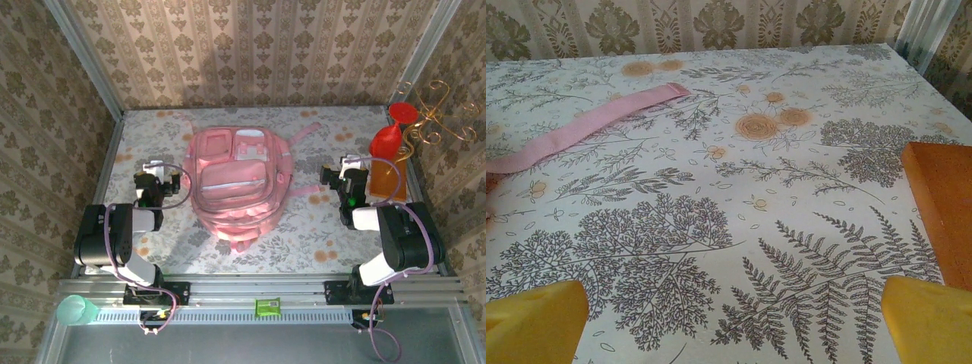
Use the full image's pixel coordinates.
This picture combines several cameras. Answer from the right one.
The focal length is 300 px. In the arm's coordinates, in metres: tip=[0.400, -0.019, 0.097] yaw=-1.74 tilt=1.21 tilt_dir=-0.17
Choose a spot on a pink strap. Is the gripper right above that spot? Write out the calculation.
Pink strap: pixel (585, 129)
Where the gripper would land: (735, 362)
Error right in the image ≈ -0.136 m
Error up in the image ≈ 0.191 m
Image right, in the arm's axes = (cos(yaw), sin(yaw)) = (cos(-1.74), sin(-1.74)) = (-0.168, -0.986)
Image up, in the arm's axes = (-sin(yaw), cos(yaw)) = (0.986, -0.168)
Move = error right * image right + error up * image up = -0.136 * (-0.168, -0.986) + 0.191 * (0.986, -0.168) = (0.211, 0.102) m
Goal = tip + move = (0.400, -0.019) + (0.211, 0.102) = (0.611, 0.083) m
Distance to move = sqrt(0.211^2 + 0.102^2) = 0.234 m
Lined up (within 0.02 m)? 0.234 >= 0.02, so no
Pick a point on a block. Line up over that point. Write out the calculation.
Block: pixel (941, 204)
Where the gripper would land: (735, 362)
Error right in the image ≈ 0.144 m
Error up in the image ≈ 0.089 m
Image right, in the arm's axes = (cos(yaw), sin(yaw)) = (cos(-1.74), sin(-1.74)) = (-0.168, -0.986)
Image up, in the arm's axes = (-sin(yaw), cos(yaw)) = (0.986, -0.168)
Move = error right * image right + error up * image up = 0.144 * (-0.168, -0.986) + 0.089 * (0.986, -0.168) = (0.064, -0.157) m
Goal = tip + move = (0.400, -0.019) + (0.064, -0.157) = (0.464, -0.176) m
Distance to move = sqrt(0.064^2 + (-0.157)^2) = 0.170 m
Lined up to begin with (within 0.02 m)? 0.170 >= 0.02, so no
